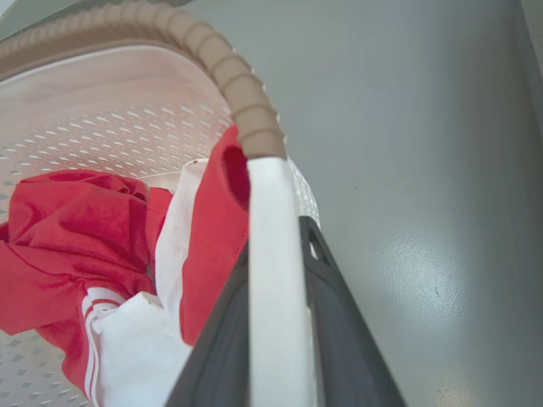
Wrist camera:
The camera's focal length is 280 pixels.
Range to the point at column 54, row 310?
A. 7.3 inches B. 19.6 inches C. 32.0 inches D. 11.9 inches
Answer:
A.
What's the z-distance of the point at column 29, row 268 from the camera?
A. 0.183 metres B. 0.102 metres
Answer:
A.
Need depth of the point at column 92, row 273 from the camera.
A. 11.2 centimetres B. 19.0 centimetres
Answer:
B.
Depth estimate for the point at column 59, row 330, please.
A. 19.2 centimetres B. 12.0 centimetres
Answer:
A.
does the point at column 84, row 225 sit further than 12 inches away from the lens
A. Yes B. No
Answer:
B.
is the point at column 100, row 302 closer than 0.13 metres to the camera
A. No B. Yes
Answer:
A.
